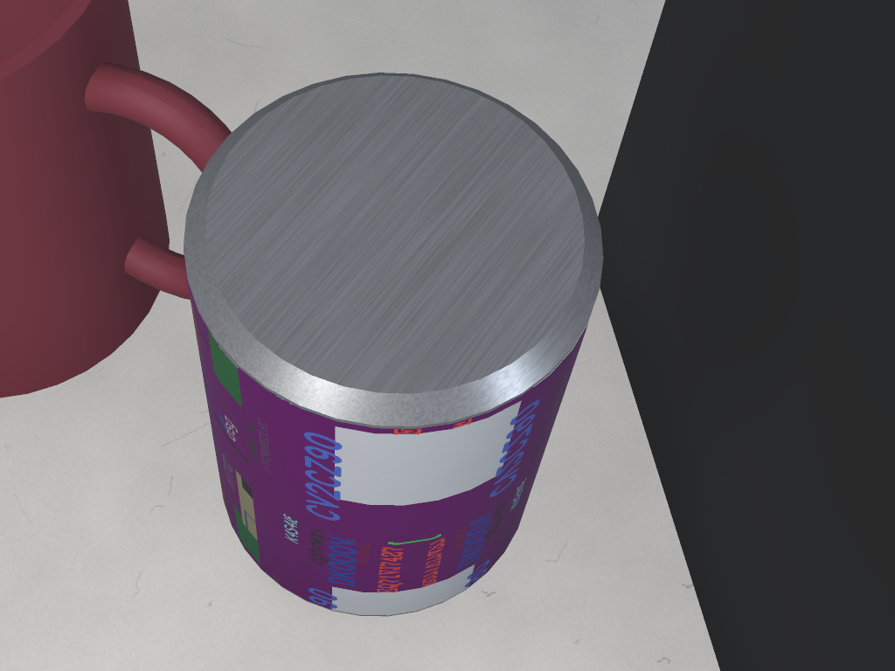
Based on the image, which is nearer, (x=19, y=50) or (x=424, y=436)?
(x=424, y=436)

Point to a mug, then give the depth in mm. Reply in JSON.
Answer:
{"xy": [83, 187], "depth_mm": 289}

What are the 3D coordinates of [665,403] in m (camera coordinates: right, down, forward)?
(0.052, 0.016, 0.329)

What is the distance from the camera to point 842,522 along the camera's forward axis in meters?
0.24

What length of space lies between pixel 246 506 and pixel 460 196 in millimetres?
88

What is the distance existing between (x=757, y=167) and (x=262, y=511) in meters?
0.12

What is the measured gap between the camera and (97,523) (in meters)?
0.33

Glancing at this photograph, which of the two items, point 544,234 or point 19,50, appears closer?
point 544,234

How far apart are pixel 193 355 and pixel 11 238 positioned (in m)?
0.07

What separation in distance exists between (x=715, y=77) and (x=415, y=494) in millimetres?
100

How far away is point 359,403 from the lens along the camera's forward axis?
225 millimetres

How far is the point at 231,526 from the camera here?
0.33 m

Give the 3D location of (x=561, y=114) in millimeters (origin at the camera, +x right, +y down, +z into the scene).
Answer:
(33, -63, 394)

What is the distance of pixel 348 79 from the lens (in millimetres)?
255

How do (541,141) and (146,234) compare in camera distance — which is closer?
(541,141)

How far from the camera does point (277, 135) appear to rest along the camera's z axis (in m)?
0.25

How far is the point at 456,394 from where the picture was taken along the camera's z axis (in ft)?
0.74

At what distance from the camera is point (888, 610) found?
0.758ft
